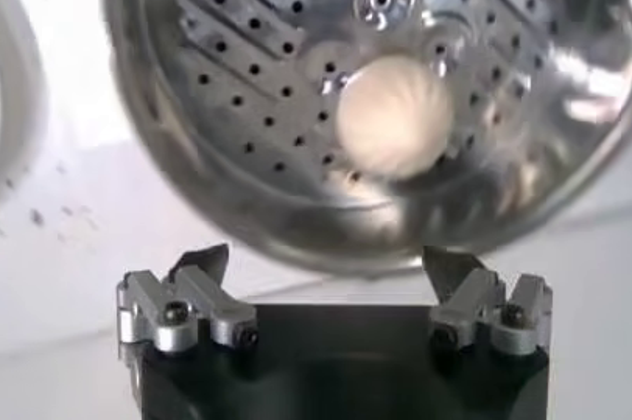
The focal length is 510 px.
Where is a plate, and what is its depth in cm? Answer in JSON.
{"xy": [17, 81], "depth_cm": 43.9}
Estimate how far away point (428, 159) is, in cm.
32.3
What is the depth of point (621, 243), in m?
0.534
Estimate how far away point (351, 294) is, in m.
0.561
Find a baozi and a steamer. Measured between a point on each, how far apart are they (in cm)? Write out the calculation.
Baozi: at (389, 117), depth ≈ 31.1 cm
Steamer: at (268, 5), depth ≈ 31.1 cm
Offset across the image ≈ 10.1 cm
Depth offset = 31.1 - 31.1 = 0.0 cm
Distance = sqrt(offset across the image^2 + depth offset^2) = sqrt(10.1^2 + 0.0^2) = 10.1 cm
